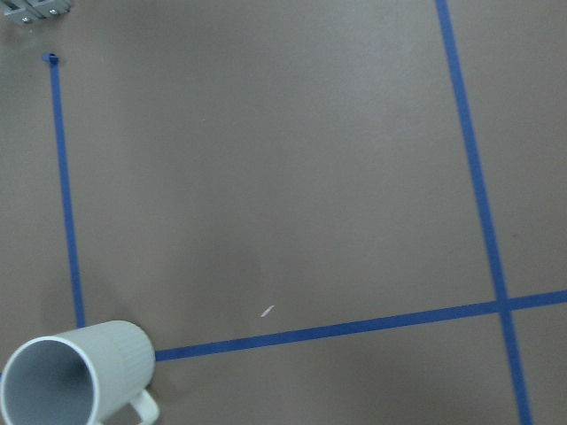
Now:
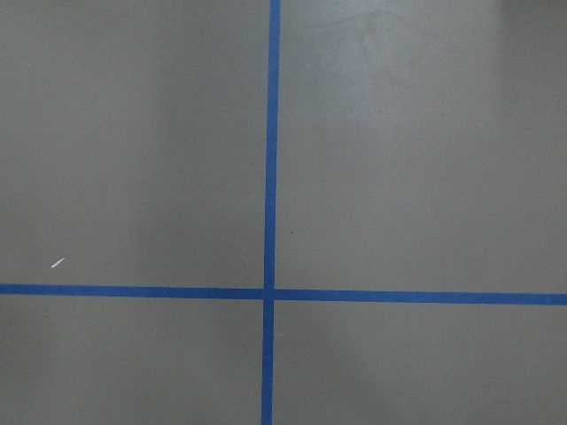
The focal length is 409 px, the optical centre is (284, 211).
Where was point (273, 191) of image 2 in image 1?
[483, 196]
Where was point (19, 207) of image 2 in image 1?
[216, 260]
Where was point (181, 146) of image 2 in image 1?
[372, 168]
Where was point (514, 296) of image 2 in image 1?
out of view
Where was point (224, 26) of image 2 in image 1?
[392, 40]
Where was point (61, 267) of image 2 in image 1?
[271, 315]
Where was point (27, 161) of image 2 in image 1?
[216, 213]
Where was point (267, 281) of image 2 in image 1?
[498, 291]
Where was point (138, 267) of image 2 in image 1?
[353, 301]
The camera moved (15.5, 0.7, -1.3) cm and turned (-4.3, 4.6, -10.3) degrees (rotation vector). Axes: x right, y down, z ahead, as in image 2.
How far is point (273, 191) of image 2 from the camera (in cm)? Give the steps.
Same point in image 1: (483, 196)
Lens distortion: small
With the camera's turn undone = (483, 196) rotated by (4.3, -4.6, 10.3) degrees = (447, 198)
Disparity in x = 447 − 273 = 174 px
Pixels from centre = 447 − 284 = 163 px
Depth = (focal length × move right − pixels from centre × move ahead) ÷ disparity = (409 × 15.5 − 163 × (-1.3)) ÷ 174 = (6339.5 − (-211.9)) ÷ 174 = 6551.4 ÷ 174 = 37.7 cm
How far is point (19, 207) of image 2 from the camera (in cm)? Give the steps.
Same point in image 1: (216, 260)
Lens distortion: small
With the camera's turn undone = (216, 260) rotated by (4.3, -4.6, 10.3) degrees = (177, 214)
Disparity in x = 177 − 19 = 158 px
Pixels from centre = 177 − 284 = -107 px
Depth = (focal length × move right − pixels from centre × move ahead) ÷ disparity = (409 × 15.5 − (-107) × (-1.3)) ÷ 158 = (6339.5 − 139.1) ÷ 158 = 6200.4 ÷ 158 = 39.2 cm
